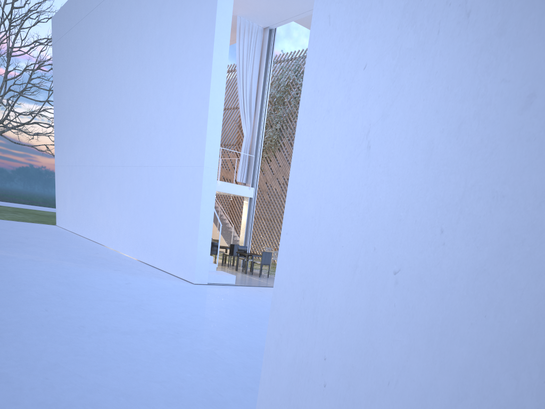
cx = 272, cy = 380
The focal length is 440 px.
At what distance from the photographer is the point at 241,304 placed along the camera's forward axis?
4853 mm

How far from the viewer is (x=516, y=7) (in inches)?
25.2

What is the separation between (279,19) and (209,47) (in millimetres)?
2617

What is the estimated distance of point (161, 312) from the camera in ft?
13.0

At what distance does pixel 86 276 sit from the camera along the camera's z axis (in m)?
5.07

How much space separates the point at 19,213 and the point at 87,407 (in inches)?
569

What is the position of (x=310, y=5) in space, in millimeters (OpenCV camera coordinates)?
(518, -5171, 6041)

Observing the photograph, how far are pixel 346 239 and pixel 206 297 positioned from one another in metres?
4.11

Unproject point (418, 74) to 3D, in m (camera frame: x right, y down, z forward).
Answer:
(0.26, -0.54, 0.77)

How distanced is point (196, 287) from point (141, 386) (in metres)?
3.35

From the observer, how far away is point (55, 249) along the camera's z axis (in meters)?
6.88

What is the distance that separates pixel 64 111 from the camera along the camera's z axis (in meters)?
9.59

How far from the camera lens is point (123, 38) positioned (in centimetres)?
668

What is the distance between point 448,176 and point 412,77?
20 centimetres

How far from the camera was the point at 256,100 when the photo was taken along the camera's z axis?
24.0 ft

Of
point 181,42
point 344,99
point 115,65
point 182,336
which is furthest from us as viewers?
point 115,65

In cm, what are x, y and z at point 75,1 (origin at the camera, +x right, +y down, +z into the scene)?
(-373, -716, 828)

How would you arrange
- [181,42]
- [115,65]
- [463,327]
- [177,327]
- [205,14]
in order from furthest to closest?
[115,65] > [181,42] > [205,14] > [177,327] > [463,327]

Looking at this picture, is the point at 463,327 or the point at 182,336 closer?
the point at 463,327

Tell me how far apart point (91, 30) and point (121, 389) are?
8.68 m

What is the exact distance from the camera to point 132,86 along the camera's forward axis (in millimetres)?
6568

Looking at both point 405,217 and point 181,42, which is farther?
point 181,42
